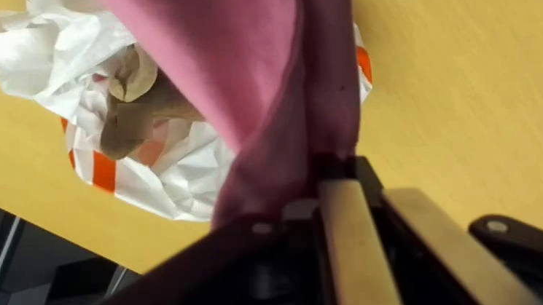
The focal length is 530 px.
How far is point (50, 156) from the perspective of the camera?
2.357ft

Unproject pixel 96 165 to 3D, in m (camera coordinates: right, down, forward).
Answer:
(-0.174, 0.013, 0.527)

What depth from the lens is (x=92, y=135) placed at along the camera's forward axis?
49.3cm

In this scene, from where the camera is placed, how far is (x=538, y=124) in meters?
0.579

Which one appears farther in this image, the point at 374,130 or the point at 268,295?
the point at 374,130

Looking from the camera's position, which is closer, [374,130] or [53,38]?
[53,38]

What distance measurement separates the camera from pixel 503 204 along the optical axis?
28.36 inches

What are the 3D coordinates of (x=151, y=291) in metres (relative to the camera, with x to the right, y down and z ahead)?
(-0.022, 0.025, 0.096)

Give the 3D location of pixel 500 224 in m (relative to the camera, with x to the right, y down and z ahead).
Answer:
(0.052, 0.016, 0.126)

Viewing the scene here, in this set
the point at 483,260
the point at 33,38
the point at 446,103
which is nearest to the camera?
the point at 483,260

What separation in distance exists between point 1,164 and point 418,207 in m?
0.752

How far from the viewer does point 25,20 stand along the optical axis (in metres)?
0.393

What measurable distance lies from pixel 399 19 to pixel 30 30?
12.15 inches

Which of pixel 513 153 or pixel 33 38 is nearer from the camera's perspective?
pixel 33 38

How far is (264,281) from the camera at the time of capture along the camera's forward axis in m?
0.119

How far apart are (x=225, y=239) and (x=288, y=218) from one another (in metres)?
0.029

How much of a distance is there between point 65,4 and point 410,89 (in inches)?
13.36

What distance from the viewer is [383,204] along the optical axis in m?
0.139

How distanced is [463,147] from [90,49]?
425 mm

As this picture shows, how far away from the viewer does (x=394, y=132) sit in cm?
61.0

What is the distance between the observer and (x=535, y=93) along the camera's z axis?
0.539 m

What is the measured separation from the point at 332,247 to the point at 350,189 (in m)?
0.027

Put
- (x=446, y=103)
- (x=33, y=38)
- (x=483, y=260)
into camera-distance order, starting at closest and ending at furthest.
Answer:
(x=483, y=260) → (x=33, y=38) → (x=446, y=103)
